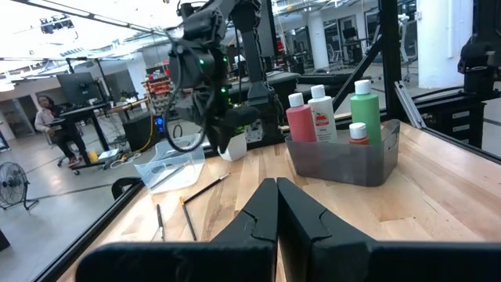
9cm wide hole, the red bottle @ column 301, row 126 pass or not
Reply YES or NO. YES
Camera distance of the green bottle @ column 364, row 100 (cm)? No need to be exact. around 46cm
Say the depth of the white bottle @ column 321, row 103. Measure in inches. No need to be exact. around 21in
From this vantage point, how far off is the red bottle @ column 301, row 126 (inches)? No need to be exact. around 20in
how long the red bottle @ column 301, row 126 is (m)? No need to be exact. around 0.10m
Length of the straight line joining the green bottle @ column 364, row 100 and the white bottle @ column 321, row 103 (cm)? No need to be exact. around 9cm
